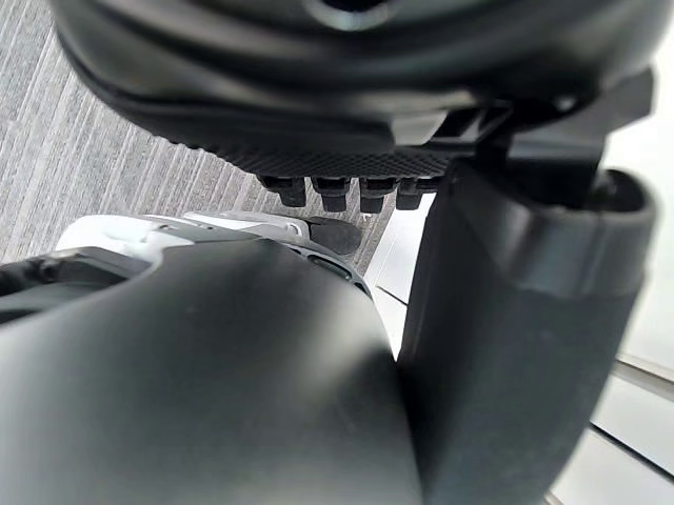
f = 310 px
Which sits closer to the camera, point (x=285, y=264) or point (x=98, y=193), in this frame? point (x=285, y=264)
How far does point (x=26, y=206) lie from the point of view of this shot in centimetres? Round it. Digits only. 54
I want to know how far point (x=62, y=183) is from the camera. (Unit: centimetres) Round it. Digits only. 54
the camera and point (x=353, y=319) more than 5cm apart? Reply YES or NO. YES.
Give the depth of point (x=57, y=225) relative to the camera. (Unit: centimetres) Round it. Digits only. 55
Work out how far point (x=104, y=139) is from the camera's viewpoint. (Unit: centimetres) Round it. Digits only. 54
